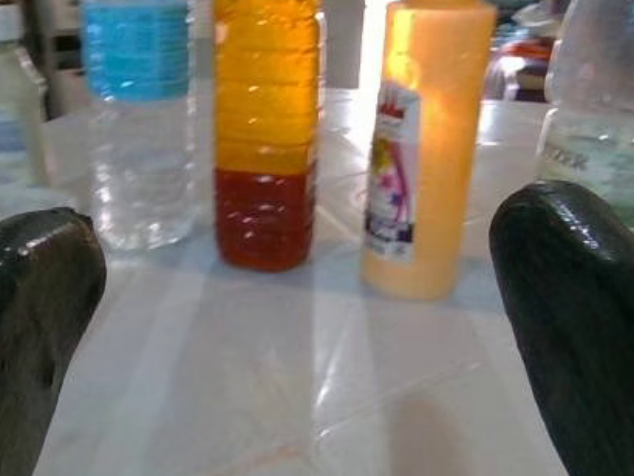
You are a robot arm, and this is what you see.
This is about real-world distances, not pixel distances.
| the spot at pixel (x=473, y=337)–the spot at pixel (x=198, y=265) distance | 0.16 metres |
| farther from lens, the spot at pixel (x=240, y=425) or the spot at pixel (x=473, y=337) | the spot at pixel (x=473, y=337) |
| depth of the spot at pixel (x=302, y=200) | 0.34 metres |
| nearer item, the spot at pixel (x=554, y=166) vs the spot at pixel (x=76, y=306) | the spot at pixel (x=76, y=306) |
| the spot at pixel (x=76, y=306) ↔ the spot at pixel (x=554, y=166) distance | 0.29 metres |
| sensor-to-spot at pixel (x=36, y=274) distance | 0.07 metres |
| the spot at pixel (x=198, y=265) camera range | 0.37 metres |
